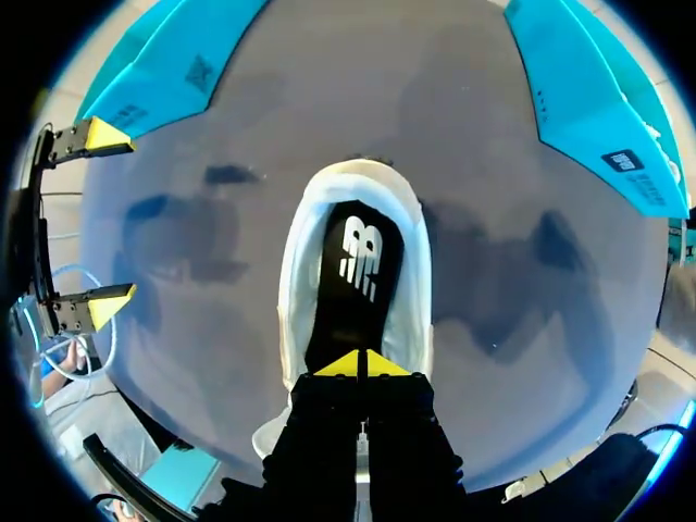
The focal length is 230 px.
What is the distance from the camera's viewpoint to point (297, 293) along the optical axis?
0.448 ft

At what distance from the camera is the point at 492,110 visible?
17.7 cm

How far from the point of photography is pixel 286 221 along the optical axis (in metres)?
0.206

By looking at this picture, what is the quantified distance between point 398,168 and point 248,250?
16.7 centimetres

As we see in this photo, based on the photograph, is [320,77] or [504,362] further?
[504,362]

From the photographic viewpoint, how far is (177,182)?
20.4cm

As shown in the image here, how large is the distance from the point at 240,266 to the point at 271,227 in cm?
5.5

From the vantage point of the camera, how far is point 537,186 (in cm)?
18.7

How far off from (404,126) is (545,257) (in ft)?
0.677

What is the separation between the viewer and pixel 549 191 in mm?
187

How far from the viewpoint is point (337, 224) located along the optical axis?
16.2cm

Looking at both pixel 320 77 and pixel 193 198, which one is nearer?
pixel 320 77

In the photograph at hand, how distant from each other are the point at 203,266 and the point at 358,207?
19.5 cm

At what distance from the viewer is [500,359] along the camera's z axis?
218 millimetres

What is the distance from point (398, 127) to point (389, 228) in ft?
0.364

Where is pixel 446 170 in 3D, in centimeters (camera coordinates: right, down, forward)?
(7.8, -9.1, 19.2)

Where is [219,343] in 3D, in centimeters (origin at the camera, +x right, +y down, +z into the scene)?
(-18.0, 9.4, 23.3)

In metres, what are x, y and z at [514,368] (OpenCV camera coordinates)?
(0.187, 0.125, 0.219)

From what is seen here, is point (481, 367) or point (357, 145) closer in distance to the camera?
point (357, 145)

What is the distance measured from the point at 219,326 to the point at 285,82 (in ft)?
0.965

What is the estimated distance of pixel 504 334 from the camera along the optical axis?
21.3 centimetres
